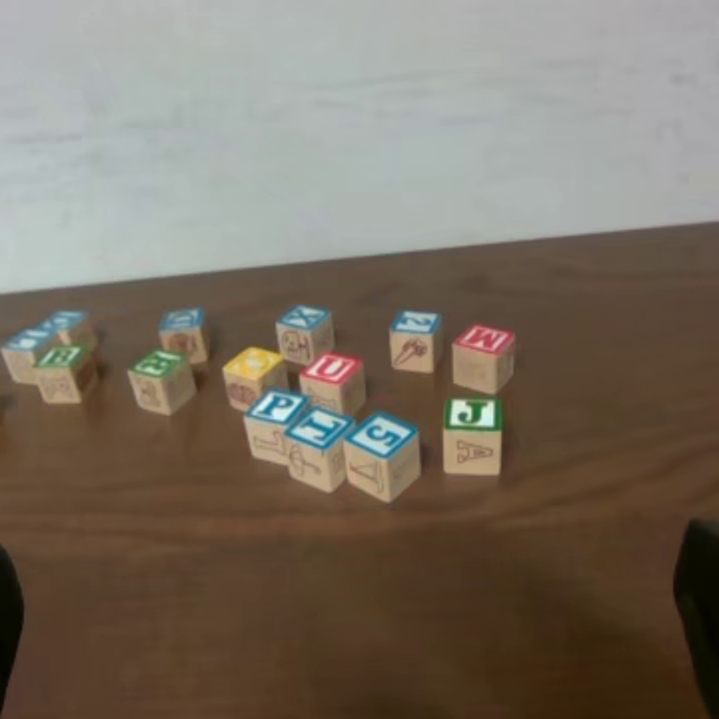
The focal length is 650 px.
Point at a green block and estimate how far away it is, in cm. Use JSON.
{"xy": [472, 416], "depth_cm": 34.6}
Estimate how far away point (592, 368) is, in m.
0.422
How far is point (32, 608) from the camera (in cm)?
30.6
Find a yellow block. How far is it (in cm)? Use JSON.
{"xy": [254, 360], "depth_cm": 41.9}
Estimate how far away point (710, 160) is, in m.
0.572
